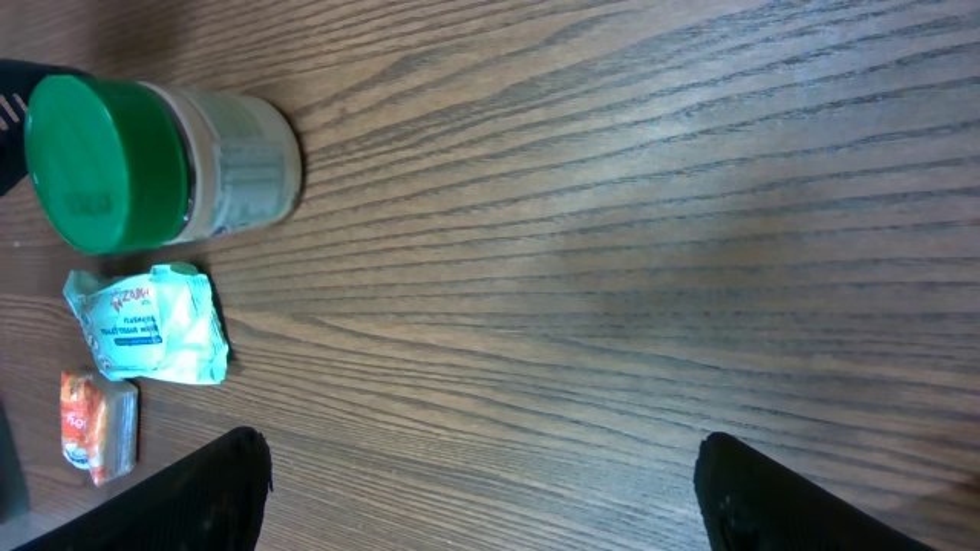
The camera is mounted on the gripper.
If someone said the camera shows the teal wipes packet seen at x=147, y=316 on the gripper's left, would you agree or disagree?
Agree
A puck slides from the jar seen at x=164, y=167 horizontally toward the left border of the image. Will it go over the image's central vertical line?
No
To get the jar out of the picture by the longest sideways route, do I slide it left or right?
Right
After the wrist spins the camera 360 degrees about its viewing axis, where does the lid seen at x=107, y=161 appear, right or left?
Left
Sliding the camera sideways to centre the lid, which way should it move, left or right?
Left
If both were the same real size, which would look smaller in the photo: the lid or the small orange packet seen at x=97, y=398?
The small orange packet
